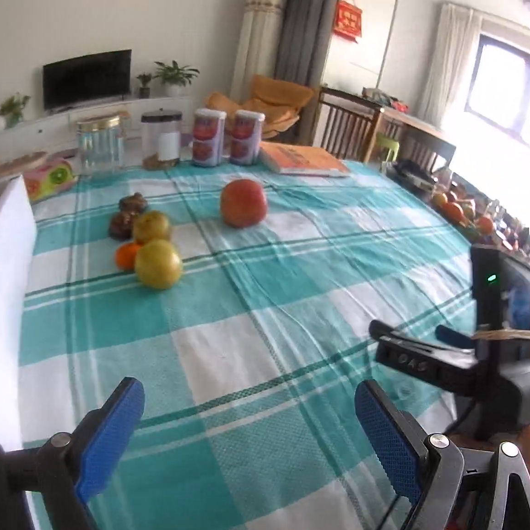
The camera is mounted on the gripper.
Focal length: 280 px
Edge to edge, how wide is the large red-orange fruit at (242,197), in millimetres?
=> ~63 mm
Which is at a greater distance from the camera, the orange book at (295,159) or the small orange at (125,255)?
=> the orange book
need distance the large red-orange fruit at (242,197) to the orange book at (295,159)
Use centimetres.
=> ~32.1 cm
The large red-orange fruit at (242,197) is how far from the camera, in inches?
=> ~13.9 in
